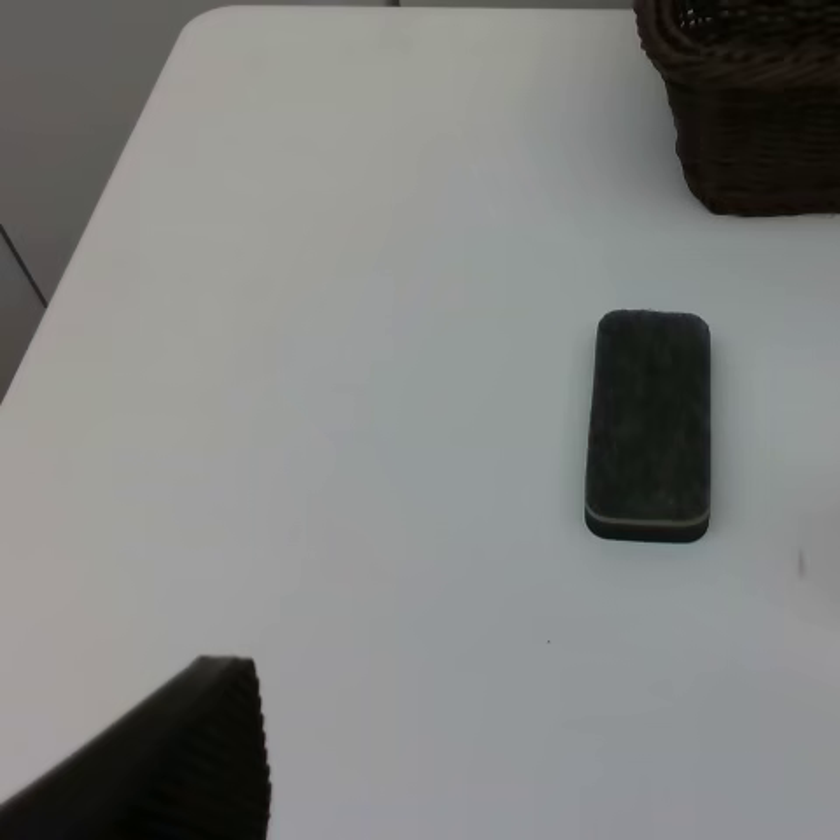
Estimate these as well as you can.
Input: Edge to edge, how wide is the eraser?
A: 2.8 inches B: 1.0 inches C: 0.6 inches D: 1.7 inches
Output: D
Input: What's the camera depth reading for the eraser?
A: 6.9 inches B: 3.2 inches C: 32.0 inches D: 14.9 inches
Output: D
